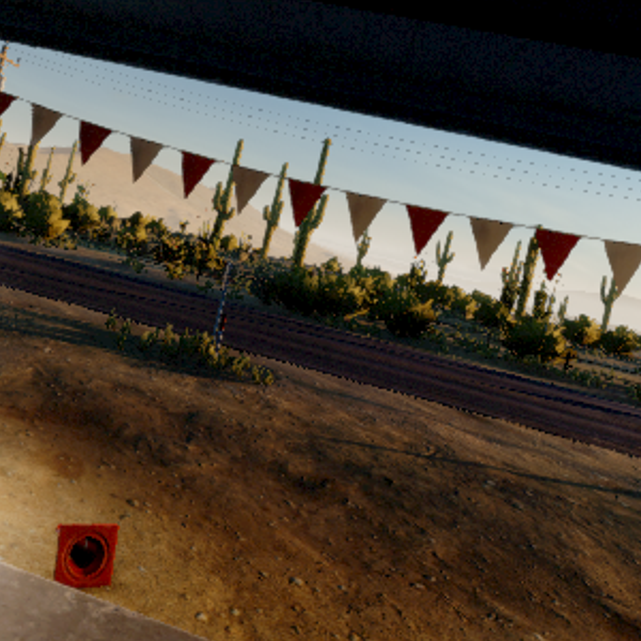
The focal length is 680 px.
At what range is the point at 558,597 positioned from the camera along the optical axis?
7.45 metres

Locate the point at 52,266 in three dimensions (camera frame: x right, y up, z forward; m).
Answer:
(-8.32, 1.66, 20.12)

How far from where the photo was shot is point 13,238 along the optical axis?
1007 inches

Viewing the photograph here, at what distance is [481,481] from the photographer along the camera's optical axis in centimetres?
1030

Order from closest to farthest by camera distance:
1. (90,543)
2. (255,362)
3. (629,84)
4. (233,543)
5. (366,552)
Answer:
(629,84)
(90,543)
(233,543)
(366,552)
(255,362)

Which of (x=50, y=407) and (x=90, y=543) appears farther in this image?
(x=50, y=407)

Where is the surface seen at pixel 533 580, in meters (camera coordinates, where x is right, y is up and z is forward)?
(1.93, -2.39, 7.65)

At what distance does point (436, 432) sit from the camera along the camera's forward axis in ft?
39.3

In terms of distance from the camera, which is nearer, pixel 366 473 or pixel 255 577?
pixel 255 577

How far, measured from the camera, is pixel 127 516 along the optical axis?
243 inches

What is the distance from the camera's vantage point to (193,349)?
41.2 ft

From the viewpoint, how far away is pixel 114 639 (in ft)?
14.1

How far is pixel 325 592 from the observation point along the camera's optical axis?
614 cm

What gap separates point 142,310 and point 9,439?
30.4 feet

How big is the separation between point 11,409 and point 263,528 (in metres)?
3.15

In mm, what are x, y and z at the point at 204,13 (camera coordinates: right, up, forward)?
(-887, 2364, 4895)

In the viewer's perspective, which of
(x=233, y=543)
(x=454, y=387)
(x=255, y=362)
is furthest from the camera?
(x=454, y=387)

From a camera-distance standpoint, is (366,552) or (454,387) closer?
(366,552)

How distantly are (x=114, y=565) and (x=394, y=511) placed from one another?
3710 mm

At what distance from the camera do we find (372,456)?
9864 mm

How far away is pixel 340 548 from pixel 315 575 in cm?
76

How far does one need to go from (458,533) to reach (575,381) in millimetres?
19117

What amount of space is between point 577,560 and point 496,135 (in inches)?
193
